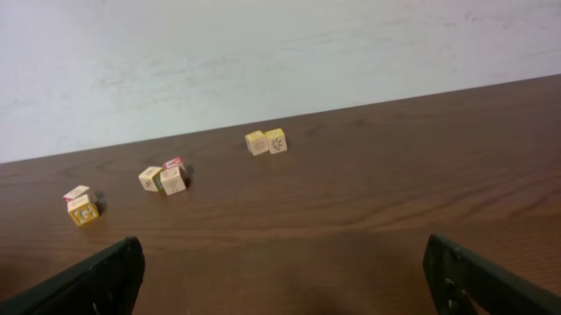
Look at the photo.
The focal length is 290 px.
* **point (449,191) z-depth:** 0.336 m
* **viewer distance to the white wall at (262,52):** 0.549 m
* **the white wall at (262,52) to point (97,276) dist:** 0.527 m
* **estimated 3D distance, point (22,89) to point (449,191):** 0.836 m
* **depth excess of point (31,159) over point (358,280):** 0.437 m
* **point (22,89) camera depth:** 0.618 m
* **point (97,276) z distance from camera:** 0.076 m
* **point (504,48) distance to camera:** 0.519 m
